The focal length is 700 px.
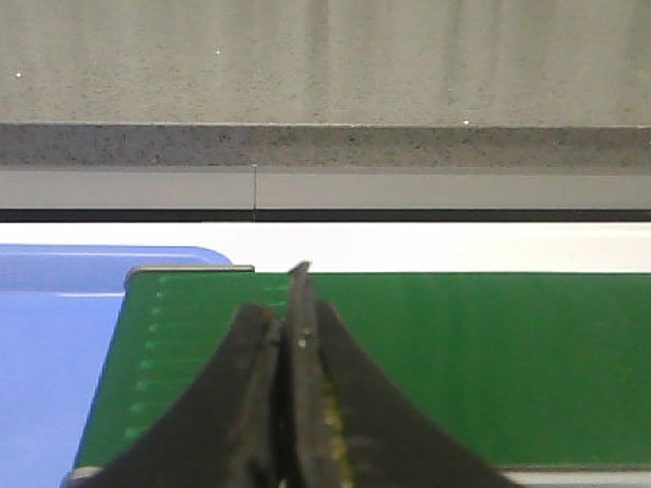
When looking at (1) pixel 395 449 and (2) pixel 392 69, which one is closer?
(1) pixel 395 449

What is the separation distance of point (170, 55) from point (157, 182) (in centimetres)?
18.5

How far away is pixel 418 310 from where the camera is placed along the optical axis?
0.418m

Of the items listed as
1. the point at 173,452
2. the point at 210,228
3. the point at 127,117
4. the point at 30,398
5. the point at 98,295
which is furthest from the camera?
the point at 210,228

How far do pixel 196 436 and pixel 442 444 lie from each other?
0.026 m

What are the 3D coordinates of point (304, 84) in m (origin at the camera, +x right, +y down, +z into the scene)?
(-0.019, -0.151, 0.656)

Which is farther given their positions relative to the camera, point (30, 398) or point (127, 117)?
point (127, 117)

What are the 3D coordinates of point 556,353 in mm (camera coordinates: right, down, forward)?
(122, 57, 391)

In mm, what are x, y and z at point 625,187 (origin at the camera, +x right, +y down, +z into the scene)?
(259, -50, 630)

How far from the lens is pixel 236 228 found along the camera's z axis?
0.615 m

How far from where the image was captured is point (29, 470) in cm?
38.9

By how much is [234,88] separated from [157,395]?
0.358 meters

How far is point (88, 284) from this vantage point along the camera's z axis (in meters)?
0.517

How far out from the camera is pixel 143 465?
2.80 inches

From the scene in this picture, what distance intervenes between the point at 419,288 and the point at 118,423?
0.191 m

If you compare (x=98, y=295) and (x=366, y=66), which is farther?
(x=366, y=66)

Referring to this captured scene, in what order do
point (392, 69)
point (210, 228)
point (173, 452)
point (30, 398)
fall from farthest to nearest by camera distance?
point (392, 69)
point (210, 228)
point (30, 398)
point (173, 452)

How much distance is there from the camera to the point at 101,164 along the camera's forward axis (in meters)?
0.581

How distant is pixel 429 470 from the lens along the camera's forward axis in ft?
0.234

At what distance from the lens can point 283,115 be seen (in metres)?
0.586

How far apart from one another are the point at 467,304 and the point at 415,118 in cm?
21.5

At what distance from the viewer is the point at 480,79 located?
674 millimetres
